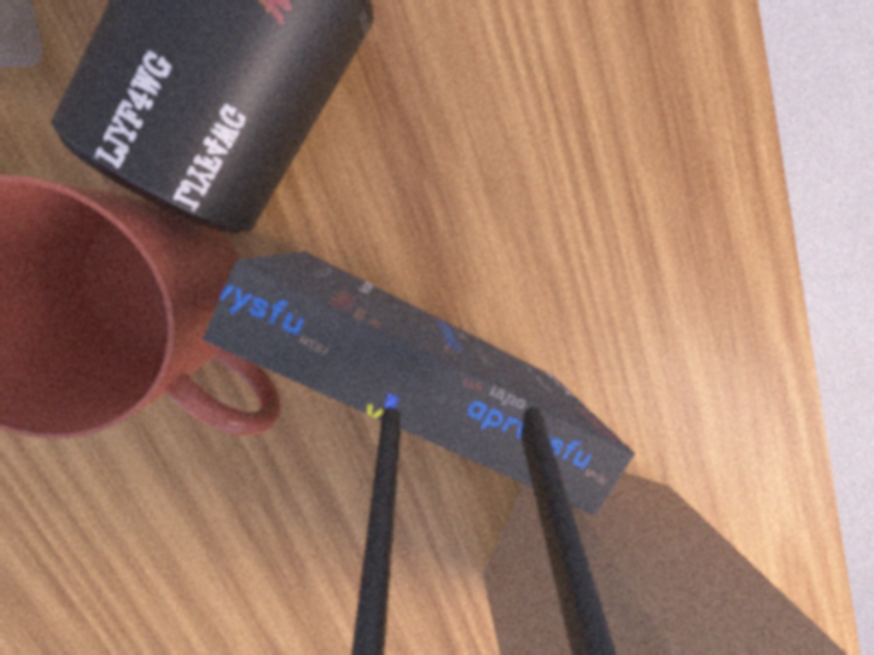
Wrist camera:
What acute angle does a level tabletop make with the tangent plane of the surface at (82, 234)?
84°.
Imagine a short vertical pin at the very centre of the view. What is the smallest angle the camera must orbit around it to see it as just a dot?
13°.
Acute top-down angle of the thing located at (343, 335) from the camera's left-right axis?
28°.
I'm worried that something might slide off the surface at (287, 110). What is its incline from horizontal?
64°.
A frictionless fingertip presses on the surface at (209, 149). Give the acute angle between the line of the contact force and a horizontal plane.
52°.
